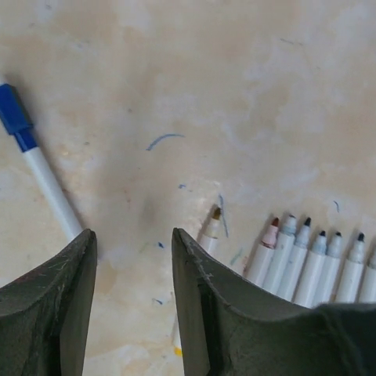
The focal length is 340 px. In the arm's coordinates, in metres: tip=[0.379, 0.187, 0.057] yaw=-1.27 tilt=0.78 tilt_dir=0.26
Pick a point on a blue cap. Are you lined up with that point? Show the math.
Blue cap: at (11, 110)
Going straight down, the gripper lands at: (132, 221)
Gap right in the picture ≈ -0.059 m
Gap up in the picture ≈ 0.058 m
Picture right, in the arm's axes = (cos(yaw), sin(yaw)) = (cos(-1.27), sin(-1.27)) = (0.296, -0.955)
Picture up, in the arm's axes = (-sin(yaw), cos(yaw)) = (0.955, 0.296)
Move = gap right * picture right + gap up * picture up = -0.059 * (0.296, -0.955) + 0.058 * (0.955, 0.296) = (0.038, 0.074) m
Goal = tip + move = (0.379, 0.187) + (0.038, 0.074) = (0.417, 0.261) m
Length of the move = sqrt(0.038^2 + 0.074^2) = 0.083 m
Lined up (within 0.02 m)? 0.083 >= 0.02, so no
